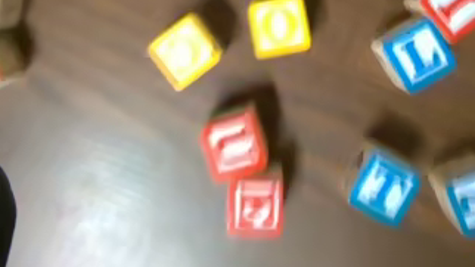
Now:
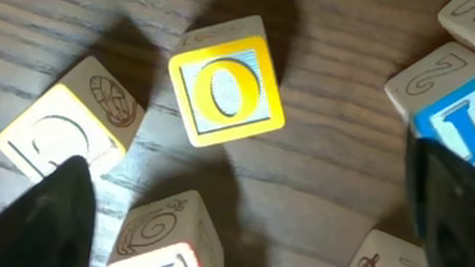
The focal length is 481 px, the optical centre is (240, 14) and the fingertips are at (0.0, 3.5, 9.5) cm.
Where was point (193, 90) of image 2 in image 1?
[261, 23]
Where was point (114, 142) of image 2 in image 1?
[213, 53]
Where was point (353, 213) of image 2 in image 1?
[349, 127]
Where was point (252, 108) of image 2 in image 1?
[293, 37]
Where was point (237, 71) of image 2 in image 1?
[286, 15]
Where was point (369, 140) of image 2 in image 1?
[361, 79]
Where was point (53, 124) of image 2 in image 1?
[180, 39]
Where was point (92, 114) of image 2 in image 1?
[203, 34]
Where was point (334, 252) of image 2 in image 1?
[337, 154]
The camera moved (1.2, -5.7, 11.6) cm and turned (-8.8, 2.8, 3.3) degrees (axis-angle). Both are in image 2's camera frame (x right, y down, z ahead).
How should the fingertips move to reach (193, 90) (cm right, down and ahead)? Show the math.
Match in image 1: (261, 23)
Lens distortion: small
Corrected for the turn = (261, 23) rotated by (8.8, -2.8, -3.3) degrees = (236, -52)
Parallax in y = -52 - 90 = -142 px
Pixels from centre = -52 - 14 = -66 px
Depth = (focal length * move down - pixels from centre * move ahead) / parallax = (481 * (-5.7) - (-66) * 11.6) / (-142) = (-2741.7 - (-765.6)) / (-142) = -1976.1 / (-142) = 13.9 cm
Right of the camera = (x - centre x) * depth / focal length = (193 - 240) * 13.9 / 481 = -1.4 cm
Down from the camera = (y - centre y) * depth / focal length = (90 - 14) * 13.9 / 481 = 2.2 cm
From the fingertips = (right, down, depth) - fingertips = (-1.4, 2.2, 13.9) - (0.0, 3.5, 9.5) = (-1.4, -1.3, 4.4) cm
Between the fingers? no
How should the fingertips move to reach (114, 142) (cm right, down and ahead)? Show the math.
Match in image 1: (213, 53)
Lens distortion: small
Corrected for the turn = (213, 53) rotated by (8.8, -2.8, -3.3) degrees = (190, -19)
Parallax in y = -19 - 142 = -161 px
Pixels from centre = -19 - 14 = -33 px
Depth = (focal length * move down - pixels from centre * move ahead) / parallax = (481 * (-5.7) - (-33) * 11.6) / (-161) = (-2741.7 - (-382.8)) / (-161) = -2358.9 / (-161) = 14.7 cm
Right of the camera = (x - centre x) * depth / focal length = (114 - 240) * 14.7 / 481 = -3.9 cm
Down from the camera = (y - centre y) * depth / focal length = (142 - 14) * 14.7 / 481 = 3.9 cm
From the fingertips = (right, down, depth) - fingertips = (-3.9, 3.9, 14.7) - (0.0, 3.5, 9.5) = (-3.9, 0.4, 5.2) cm
Between the fingers? no
